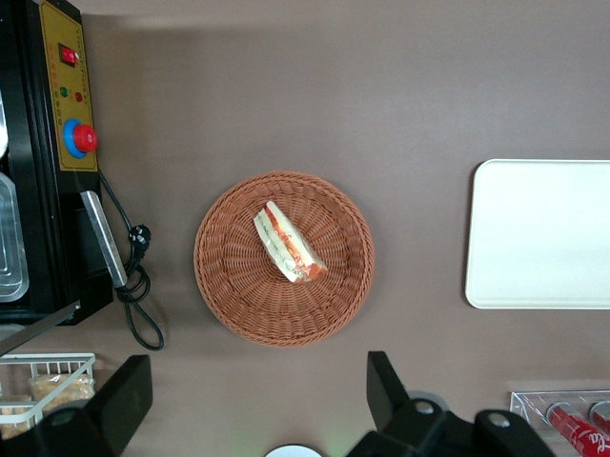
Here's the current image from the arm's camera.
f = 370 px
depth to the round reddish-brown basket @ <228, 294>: 64 centimeters
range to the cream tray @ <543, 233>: 65 centimeters
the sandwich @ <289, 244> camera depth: 55 centimeters
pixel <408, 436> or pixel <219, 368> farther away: pixel <219, 368>
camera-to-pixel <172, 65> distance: 61 centimeters
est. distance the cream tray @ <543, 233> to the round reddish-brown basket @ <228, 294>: 56 centimeters
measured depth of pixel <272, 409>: 71 centimeters
